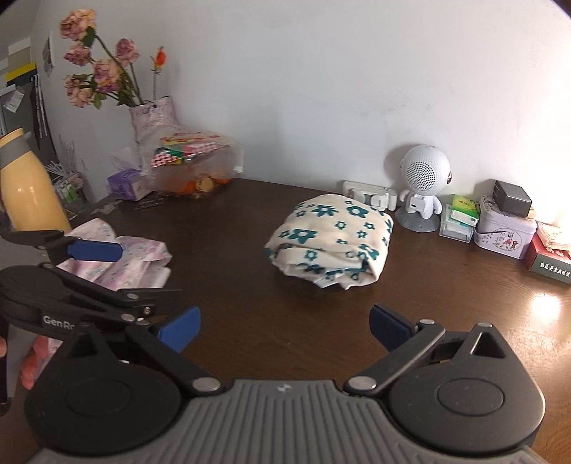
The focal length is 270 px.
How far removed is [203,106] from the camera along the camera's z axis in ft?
1.99

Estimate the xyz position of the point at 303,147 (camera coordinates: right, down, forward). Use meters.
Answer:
(0.037, -0.198, 0.530)

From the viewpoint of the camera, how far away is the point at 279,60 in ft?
1.46

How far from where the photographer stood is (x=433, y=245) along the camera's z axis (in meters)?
0.33

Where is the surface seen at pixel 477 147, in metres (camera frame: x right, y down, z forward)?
(0.314, -0.156, 0.335)

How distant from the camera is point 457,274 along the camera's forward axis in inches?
10.94

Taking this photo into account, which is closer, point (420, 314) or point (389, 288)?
point (420, 314)

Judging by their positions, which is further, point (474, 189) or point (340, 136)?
point (340, 136)

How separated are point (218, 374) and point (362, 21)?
53.4cm

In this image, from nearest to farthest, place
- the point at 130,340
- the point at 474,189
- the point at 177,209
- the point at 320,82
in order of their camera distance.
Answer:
1. the point at 130,340
2. the point at 474,189
3. the point at 320,82
4. the point at 177,209

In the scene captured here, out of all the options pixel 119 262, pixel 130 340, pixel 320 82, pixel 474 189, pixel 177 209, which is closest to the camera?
pixel 130 340

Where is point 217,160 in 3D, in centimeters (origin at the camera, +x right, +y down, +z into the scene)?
(-13.6, -16.5, 50.6)

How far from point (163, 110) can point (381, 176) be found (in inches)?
21.30

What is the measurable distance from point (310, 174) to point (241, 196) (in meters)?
0.15

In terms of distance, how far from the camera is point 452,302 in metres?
0.24

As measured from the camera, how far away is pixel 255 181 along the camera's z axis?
56.6 cm

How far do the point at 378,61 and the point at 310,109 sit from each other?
168 mm

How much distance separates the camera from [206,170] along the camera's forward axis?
1.691 ft

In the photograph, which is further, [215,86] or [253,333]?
[215,86]

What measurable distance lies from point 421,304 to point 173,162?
47.4 centimetres

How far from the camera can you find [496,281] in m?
0.25

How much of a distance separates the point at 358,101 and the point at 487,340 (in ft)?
1.49

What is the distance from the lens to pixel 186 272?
0.33 metres
